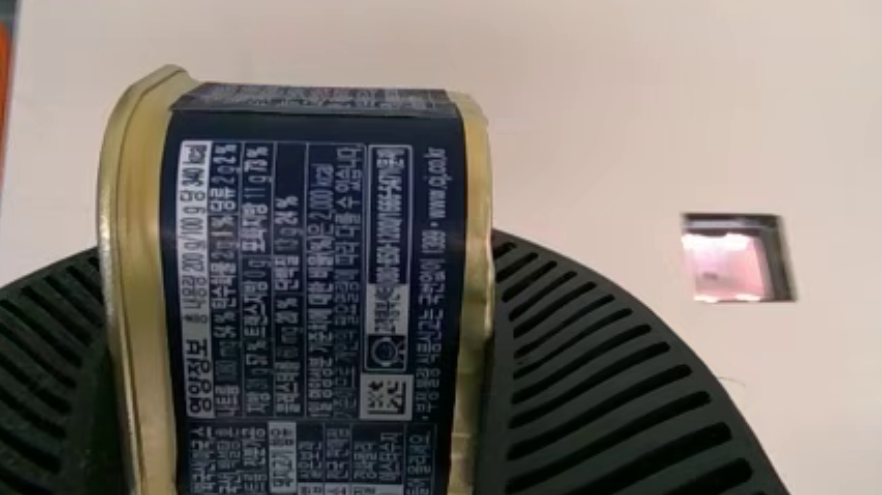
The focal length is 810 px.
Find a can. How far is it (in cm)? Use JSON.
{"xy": [326, 398], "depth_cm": 10.5}
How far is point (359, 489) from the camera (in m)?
0.109
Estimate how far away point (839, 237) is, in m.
0.468
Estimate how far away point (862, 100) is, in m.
0.501
